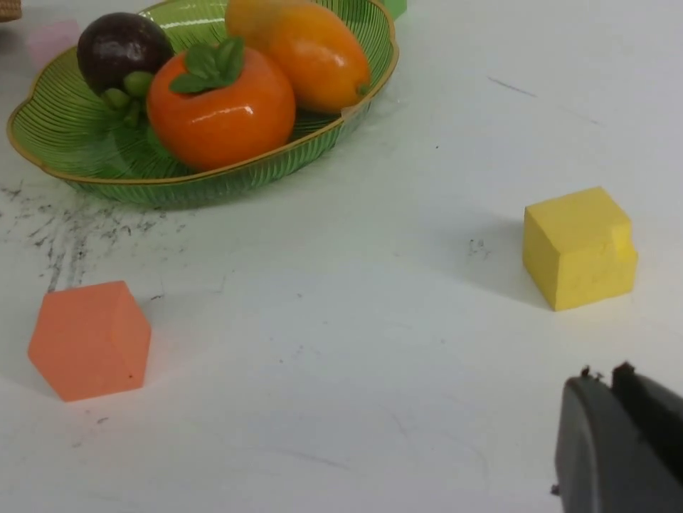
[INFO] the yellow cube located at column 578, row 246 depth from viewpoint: 25 centimetres
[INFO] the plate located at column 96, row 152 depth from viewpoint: 42 centimetres
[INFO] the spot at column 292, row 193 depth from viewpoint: 37 centimetres
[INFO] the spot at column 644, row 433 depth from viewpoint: 9 centimetres
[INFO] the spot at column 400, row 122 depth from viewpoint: 41 centimetres
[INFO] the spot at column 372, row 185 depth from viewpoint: 36 centimetres
